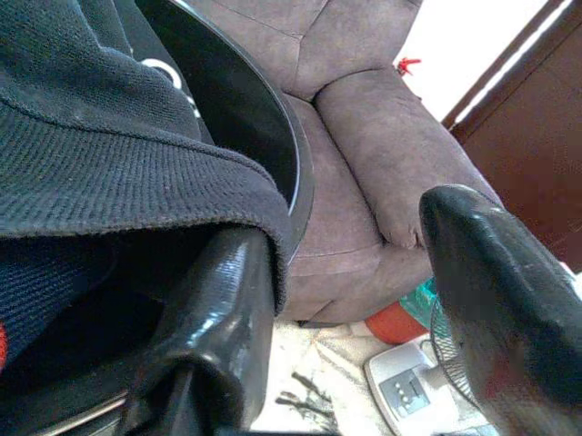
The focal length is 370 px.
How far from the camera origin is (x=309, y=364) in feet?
3.048

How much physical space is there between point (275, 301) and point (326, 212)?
0.599 metres

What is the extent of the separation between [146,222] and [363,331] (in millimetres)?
1097

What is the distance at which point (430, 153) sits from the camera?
751mm

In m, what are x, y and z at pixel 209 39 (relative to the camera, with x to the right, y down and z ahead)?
(-0.064, -0.130, 0.277)

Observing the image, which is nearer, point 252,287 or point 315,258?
point 252,287

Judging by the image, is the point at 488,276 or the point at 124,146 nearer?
the point at 488,276

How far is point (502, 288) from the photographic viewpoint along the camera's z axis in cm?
6.2

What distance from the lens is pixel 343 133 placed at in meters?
0.860

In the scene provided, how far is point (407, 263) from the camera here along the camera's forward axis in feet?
2.565

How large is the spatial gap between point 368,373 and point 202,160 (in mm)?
1000

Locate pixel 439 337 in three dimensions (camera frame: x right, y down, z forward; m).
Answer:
(0.340, 0.293, 0.864)

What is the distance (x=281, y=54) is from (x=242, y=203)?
856 mm

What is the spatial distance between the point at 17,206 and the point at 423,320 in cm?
96.9

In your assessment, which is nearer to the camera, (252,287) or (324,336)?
(252,287)

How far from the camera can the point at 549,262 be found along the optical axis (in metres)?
0.062

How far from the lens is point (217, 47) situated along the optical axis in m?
0.277

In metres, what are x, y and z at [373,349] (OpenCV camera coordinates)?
(0.226, 0.392, 1.059)

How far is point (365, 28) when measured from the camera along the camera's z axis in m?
0.903

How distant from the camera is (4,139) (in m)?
0.080

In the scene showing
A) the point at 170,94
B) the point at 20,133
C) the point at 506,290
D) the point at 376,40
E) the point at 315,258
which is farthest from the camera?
the point at 376,40

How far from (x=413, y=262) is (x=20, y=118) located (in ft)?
2.549

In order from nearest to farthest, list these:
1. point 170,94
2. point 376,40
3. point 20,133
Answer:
point 20,133 → point 170,94 → point 376,40
